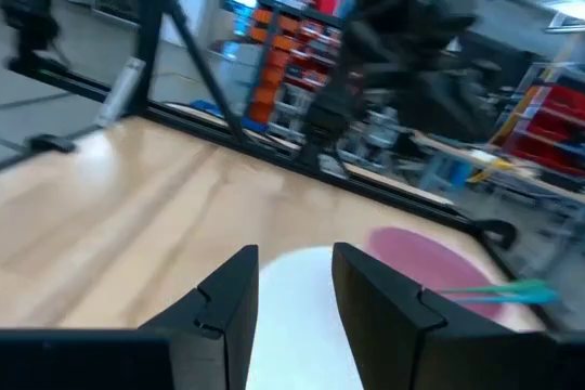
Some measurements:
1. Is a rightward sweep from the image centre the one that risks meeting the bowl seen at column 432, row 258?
Yes.
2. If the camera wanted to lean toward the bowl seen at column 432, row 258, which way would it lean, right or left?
Right.
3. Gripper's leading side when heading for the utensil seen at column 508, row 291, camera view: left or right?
Right.
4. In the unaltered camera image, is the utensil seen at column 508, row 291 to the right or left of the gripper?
Right.
